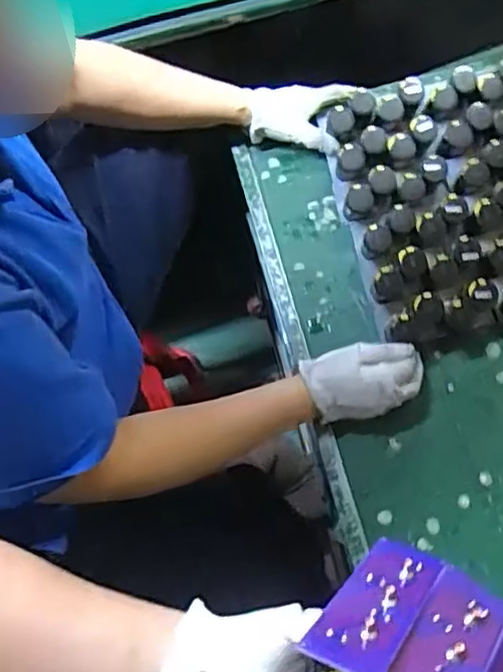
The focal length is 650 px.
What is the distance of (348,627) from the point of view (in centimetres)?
40.8

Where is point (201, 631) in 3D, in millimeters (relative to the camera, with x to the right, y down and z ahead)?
(-26, 187, 431)

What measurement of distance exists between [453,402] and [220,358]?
75.5cm

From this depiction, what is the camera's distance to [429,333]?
0.706 metres

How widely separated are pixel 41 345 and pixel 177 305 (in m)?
0.761

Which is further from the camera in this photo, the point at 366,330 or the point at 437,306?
the point at 366,330

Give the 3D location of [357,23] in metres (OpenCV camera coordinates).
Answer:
(0.220, -0.623, 1.248)

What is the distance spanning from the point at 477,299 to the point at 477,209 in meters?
0.125

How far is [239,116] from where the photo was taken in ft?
2.637

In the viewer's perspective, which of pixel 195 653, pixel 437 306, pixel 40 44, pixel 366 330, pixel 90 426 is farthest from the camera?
pixel 366 330

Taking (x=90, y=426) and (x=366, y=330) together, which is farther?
(x=366, y=330)

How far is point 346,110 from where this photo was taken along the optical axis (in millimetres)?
790

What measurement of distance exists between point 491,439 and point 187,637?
0.422 metres

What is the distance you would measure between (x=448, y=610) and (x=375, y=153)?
53.7 centimetres

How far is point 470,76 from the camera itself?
2.601ft

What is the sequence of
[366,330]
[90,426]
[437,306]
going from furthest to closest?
[366,330], [437,306], [90,426]

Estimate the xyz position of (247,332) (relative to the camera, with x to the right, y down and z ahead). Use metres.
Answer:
(0.007, -0.010, 1.397)

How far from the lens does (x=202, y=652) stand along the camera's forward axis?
0.420m

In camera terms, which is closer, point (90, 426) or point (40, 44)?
point (90, 426)

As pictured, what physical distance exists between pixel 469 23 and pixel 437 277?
791mm

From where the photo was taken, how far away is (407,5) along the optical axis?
1186 mm

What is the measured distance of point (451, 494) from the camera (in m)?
0.691

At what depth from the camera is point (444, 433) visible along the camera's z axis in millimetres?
708
